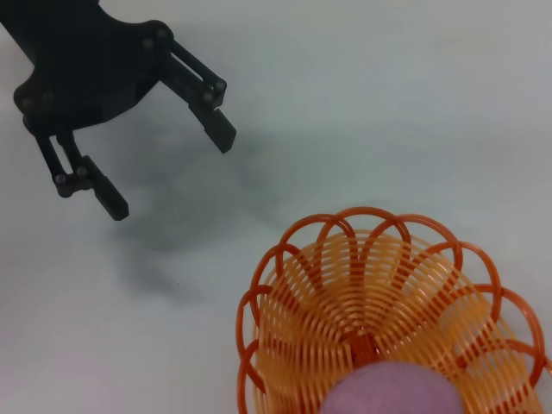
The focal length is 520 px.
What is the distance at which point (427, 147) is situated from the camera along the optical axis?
0.338 meters

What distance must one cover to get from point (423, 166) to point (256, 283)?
0.149 m

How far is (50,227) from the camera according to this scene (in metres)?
0.309

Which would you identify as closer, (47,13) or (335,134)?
(47,13)

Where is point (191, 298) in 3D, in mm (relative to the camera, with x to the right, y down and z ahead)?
(-48, 48, 277)

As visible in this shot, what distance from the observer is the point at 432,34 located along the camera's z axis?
0.411 meters

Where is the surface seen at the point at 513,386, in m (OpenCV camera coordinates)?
(0.096, 0.074, 0.218)

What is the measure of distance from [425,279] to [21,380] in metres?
0.201

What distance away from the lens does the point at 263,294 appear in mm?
242

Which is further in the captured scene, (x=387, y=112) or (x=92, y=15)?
(x=387, y=112)

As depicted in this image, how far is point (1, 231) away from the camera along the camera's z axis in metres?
0.308

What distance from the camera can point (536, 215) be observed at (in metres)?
0.302

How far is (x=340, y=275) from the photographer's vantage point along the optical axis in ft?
0.870

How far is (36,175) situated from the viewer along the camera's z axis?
1.096ft

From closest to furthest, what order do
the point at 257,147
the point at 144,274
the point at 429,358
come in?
the point at 429,358 → the point at 144,274 → the point at 257,147

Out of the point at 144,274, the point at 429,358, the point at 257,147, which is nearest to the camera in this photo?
the point at 429,358

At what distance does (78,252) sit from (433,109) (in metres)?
0.245

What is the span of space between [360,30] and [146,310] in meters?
0.276

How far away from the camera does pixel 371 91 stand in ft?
1.225

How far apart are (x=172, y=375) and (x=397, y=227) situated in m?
0.130

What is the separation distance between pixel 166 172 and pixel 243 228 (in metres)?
0.068

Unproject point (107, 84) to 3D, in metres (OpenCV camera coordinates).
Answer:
(-0.081, -0.058, 0.246)

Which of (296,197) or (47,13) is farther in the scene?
(296,197)
